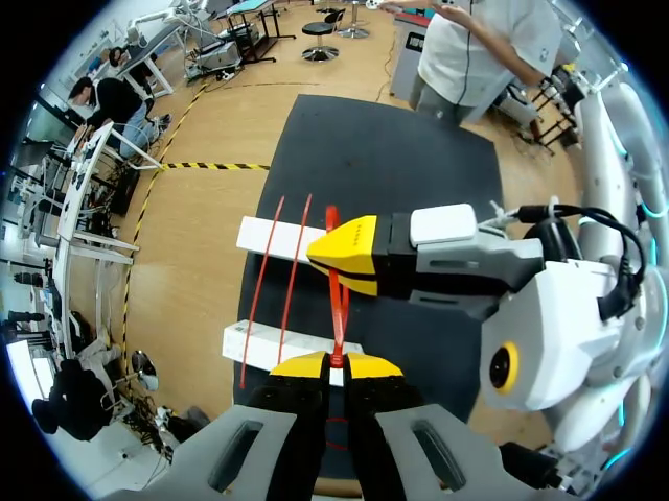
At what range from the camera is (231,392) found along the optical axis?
1.16m

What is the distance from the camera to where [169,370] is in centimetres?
115.9

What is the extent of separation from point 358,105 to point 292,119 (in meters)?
0.20

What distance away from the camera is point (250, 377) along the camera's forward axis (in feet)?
1.53

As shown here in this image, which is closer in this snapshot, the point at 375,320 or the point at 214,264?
the point at 375,320

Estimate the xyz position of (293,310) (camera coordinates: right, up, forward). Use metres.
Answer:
(-0.106, -0.121, 0.491)

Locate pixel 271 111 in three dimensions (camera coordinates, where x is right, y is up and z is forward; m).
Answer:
(-0.532, 1.147, 1.392)

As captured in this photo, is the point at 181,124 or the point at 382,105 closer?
the point at 382,105

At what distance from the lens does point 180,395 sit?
3.726 ft

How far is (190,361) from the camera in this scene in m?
1.18

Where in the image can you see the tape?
(340, 307)

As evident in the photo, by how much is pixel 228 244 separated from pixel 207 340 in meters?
0.66

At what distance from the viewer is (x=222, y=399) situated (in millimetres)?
1153

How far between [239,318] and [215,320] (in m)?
0.95

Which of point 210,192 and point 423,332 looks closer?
point 423,332

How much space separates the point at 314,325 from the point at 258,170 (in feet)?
4.00

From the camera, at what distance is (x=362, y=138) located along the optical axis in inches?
21.45

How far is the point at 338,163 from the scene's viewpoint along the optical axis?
0.53 m
